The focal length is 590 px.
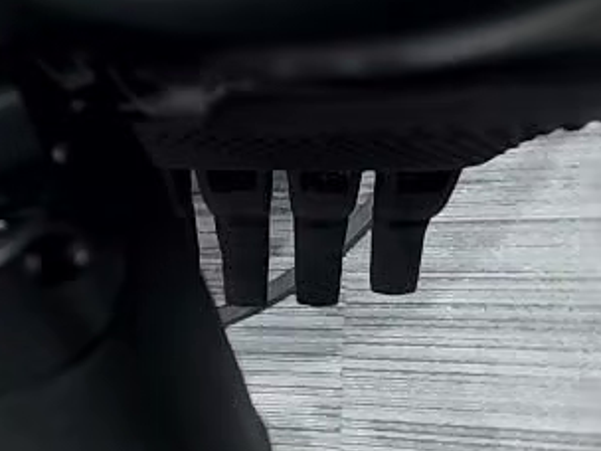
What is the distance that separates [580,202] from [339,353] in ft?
0.902

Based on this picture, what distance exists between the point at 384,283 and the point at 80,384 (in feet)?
0.418

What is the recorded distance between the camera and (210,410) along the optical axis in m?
0.067

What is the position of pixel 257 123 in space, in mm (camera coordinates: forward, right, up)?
(68, -5, 11)

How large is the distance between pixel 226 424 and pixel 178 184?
0.194 ft

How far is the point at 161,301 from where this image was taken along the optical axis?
0.200 ft

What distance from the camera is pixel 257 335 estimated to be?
623mm

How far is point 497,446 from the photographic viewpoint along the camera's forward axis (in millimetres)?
543

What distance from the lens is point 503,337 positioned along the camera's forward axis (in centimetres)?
57.6

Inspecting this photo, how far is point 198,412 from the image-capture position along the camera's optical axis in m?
0.065

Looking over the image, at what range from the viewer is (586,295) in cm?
57.5

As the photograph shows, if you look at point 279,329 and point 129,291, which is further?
point 279,329

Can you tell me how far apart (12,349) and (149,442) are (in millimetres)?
18

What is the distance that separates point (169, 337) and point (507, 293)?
1.877ft

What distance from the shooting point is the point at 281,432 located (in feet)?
1.907

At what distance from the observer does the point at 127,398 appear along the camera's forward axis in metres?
0.058

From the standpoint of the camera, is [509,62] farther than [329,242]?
No

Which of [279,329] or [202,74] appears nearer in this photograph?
[202,74]

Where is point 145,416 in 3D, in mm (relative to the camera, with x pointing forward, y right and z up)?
(59, -16, -20)

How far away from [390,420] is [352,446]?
1.74 inches

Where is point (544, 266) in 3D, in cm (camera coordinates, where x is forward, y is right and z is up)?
(59.2, 23.4, -4.1)

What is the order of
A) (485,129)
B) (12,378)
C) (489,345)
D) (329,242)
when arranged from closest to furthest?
(12,378)
(485,129)
(329,242)
(489,345)

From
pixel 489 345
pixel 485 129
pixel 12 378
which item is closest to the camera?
pixel 12 378
